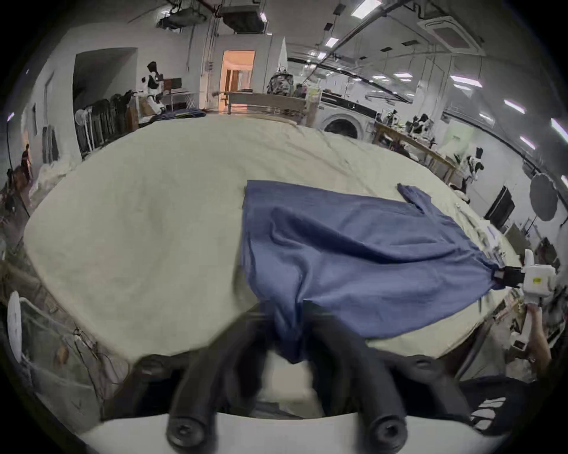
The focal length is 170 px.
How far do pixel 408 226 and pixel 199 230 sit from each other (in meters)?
0.353

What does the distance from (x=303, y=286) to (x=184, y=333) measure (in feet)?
0.408

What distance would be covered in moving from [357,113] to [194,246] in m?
1.718

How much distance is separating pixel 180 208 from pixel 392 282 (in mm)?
300

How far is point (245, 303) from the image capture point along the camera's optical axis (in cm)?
15.7

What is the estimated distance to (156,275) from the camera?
152mm

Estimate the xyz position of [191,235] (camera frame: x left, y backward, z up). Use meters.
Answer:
(0.120, -0.198, -0.011)

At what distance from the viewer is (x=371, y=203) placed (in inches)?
12.64

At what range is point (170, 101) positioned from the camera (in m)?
3.216

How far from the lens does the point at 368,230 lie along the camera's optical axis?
217 mm

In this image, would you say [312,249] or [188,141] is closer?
[312,249]

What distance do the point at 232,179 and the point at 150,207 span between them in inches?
6.09

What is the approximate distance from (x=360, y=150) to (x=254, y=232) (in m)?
0.707

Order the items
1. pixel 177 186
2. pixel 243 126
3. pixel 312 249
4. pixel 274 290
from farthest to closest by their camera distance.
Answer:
pixel 243 126 → pixel 177 186 → pixel 312 249 → pixel 274 290

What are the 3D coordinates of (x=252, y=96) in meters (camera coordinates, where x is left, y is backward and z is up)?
(0.298, -1.244, 1.219)

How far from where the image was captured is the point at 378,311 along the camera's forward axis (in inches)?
5.40

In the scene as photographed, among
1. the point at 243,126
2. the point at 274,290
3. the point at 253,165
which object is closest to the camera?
the point at 274,290

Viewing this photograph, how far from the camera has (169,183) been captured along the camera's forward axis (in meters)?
0.260

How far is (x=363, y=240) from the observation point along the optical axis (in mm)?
210

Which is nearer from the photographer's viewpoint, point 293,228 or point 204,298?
point 204,298

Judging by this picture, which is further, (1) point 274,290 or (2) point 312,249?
(2) point 312,249

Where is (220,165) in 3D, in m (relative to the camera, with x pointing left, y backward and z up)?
(0.135, -0.327, 0.132)

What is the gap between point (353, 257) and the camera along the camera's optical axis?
0.178 meters
